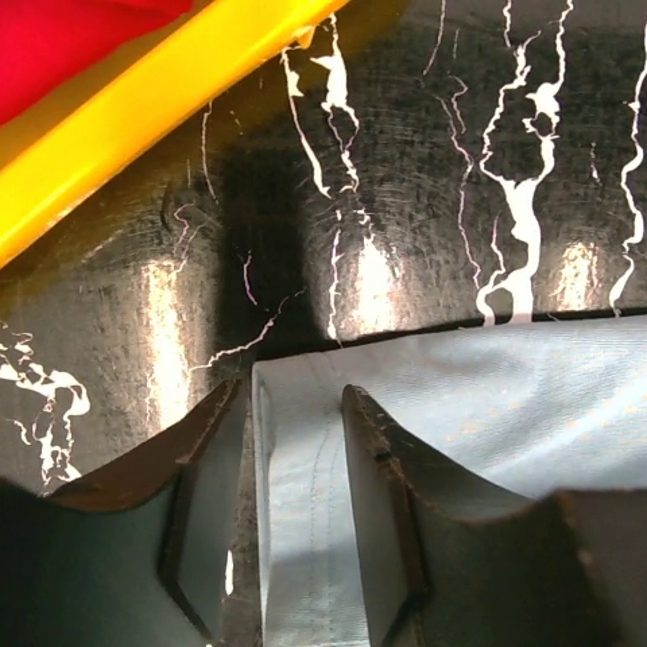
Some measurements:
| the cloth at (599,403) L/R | right |
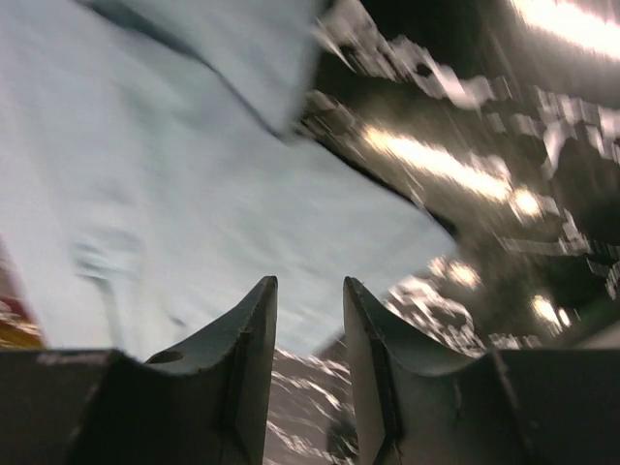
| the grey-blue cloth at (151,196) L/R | left |
